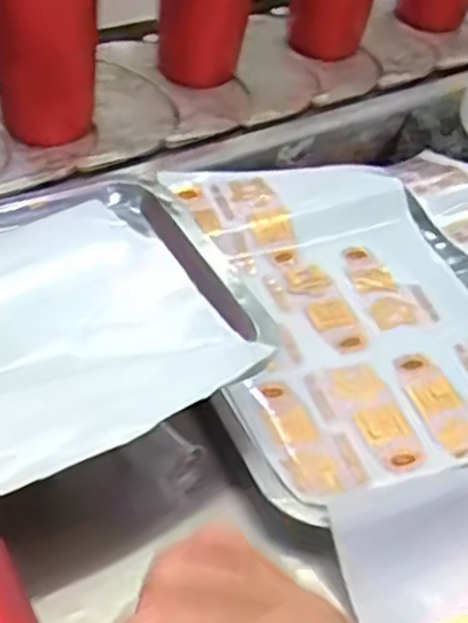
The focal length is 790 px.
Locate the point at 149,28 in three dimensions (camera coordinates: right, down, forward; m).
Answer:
(-0.079, -0.264, 0.741)

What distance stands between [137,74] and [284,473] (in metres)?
0.427

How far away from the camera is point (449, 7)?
841 millimetres

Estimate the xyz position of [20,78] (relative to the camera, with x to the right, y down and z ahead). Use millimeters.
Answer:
(-158, -173, 581)

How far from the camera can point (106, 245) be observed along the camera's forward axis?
495 millimetres

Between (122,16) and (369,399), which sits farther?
(122,16)

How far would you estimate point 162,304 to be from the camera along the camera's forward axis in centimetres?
46.2

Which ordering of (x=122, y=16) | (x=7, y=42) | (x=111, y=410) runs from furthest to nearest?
(x=122, y=16) → (x=7, y=42) → (x=111, y=410)

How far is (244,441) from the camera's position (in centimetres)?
44.1

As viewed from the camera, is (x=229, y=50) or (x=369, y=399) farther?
(x=229, y=50)

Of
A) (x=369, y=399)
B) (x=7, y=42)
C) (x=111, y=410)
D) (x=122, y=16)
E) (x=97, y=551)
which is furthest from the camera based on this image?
(x=122, y=16)

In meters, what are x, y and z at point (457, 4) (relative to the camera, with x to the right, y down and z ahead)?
(0.229, -0.316, 0.835)

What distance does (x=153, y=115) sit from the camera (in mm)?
665

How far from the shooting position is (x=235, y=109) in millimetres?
685

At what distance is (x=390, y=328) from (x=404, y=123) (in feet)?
0.783

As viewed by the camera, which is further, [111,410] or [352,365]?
[352,365]

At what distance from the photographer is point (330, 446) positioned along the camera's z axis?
45.9 cm

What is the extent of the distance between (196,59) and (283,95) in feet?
0.273

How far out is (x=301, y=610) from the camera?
0.202m

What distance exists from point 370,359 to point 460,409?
0.205 ft

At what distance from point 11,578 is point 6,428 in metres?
0.115

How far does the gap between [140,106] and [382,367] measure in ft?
1.037

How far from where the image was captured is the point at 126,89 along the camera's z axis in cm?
69.3
